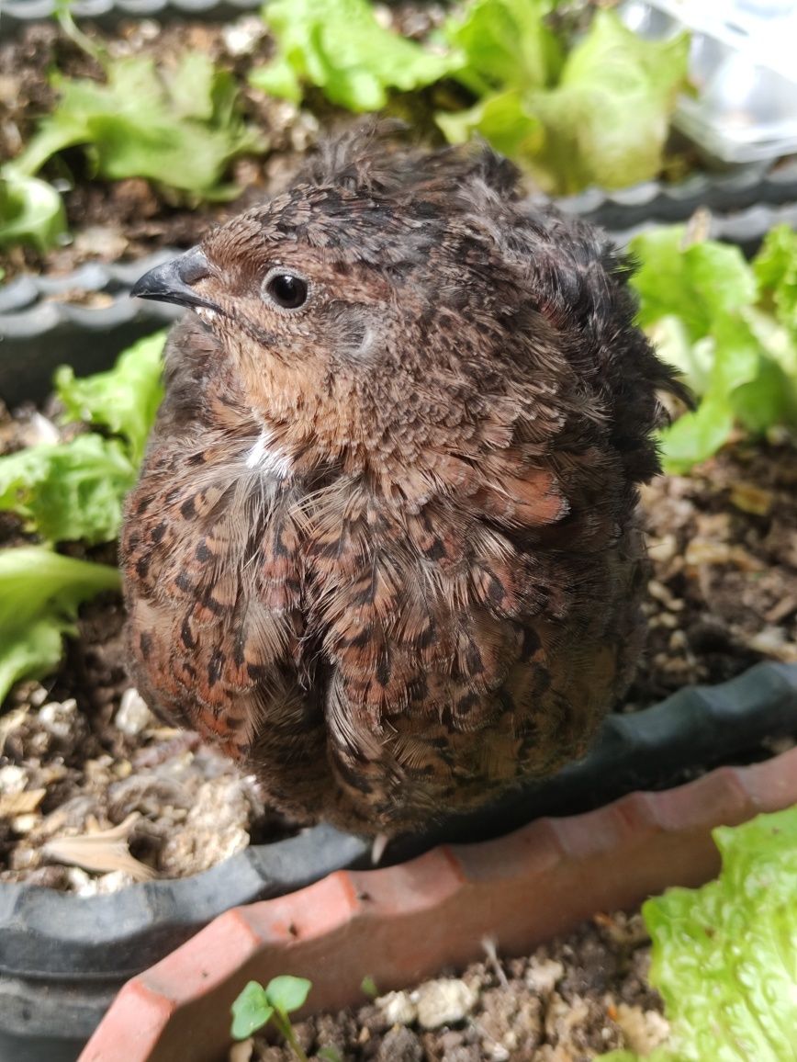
Q: The lettuce leaf at (149, 125) — depth? (Unit: millimeters) Number only.
A: 417
Q: Work out how far point (313, 493) is from the camera's viewpoint. (Unit: millimeters) Number only.
A: 224
Q: Estimate the true distance between the wood chip at (101, 851) and the lettuce leaf at (149, 125). (Unit: millimeters) Number only.
A: 220
Q: Point (29, 223) to point (313, 493), how far? (Unit: millimeters) Number only.
A: 201
Q: I need to know which is nearer the camera, the wood chip at (101, 851) or point (29, 223).
A: wood chip at (101, 851)
